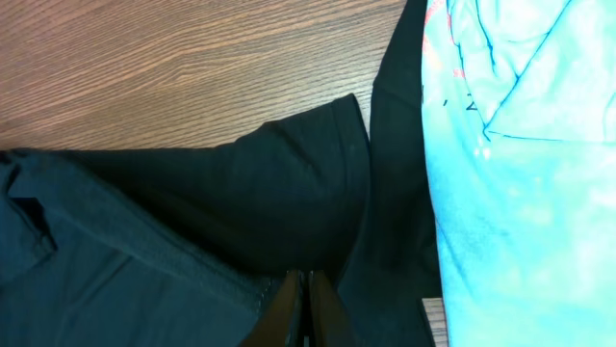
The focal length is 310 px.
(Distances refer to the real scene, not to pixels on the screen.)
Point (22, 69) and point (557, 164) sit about 53.4 cm from each other.
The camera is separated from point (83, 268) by 33.8 cm.
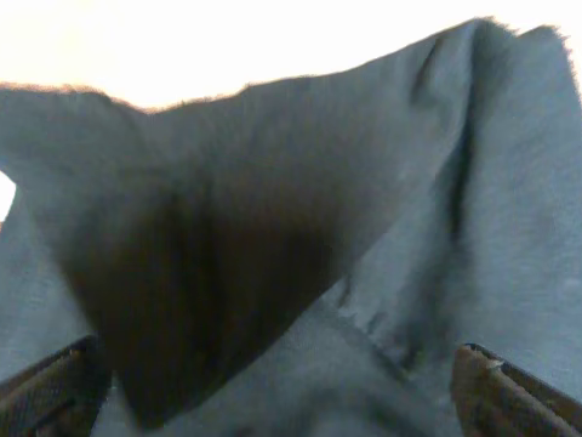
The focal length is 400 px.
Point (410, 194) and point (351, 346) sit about 5.9 cm from each other.
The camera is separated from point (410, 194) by 14.5 cm.
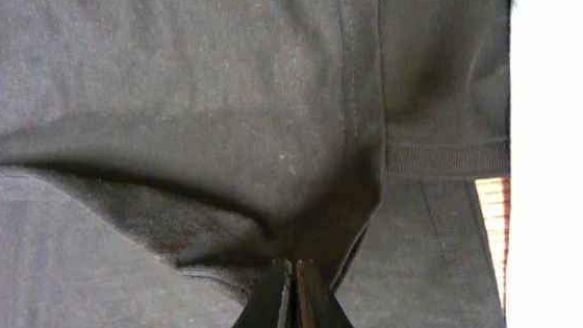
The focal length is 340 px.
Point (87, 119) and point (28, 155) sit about 4.8 cm from each other.
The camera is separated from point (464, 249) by 16.4 cm.
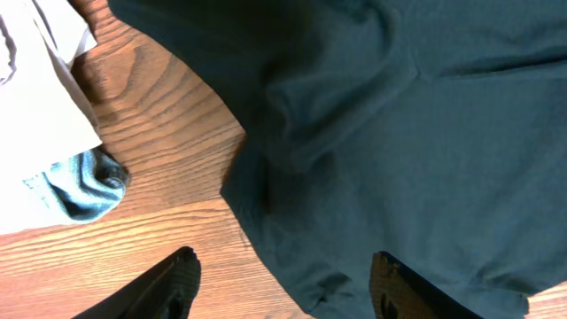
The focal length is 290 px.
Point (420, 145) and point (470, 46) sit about 6.6 cm from each other.
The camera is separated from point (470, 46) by 16.3 cm.
